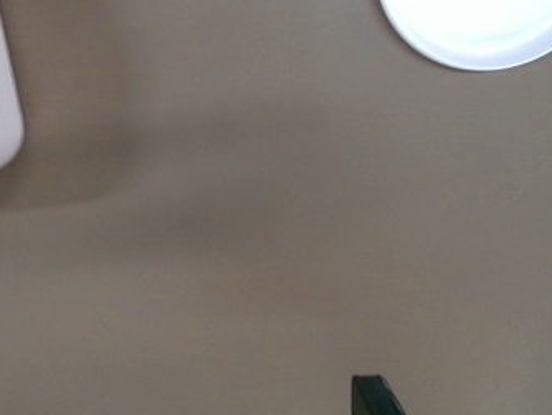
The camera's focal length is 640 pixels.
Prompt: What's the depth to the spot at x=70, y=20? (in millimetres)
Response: Estimated at 579 mm.

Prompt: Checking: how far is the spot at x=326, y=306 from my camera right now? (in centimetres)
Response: It's about 64.4 cm away.

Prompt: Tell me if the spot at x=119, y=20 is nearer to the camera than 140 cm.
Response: Yes.

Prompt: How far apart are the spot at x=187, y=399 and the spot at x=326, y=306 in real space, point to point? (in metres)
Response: Roughly 0.183 m in a straight line.

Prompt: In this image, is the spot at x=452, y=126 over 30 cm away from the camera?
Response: Yes.

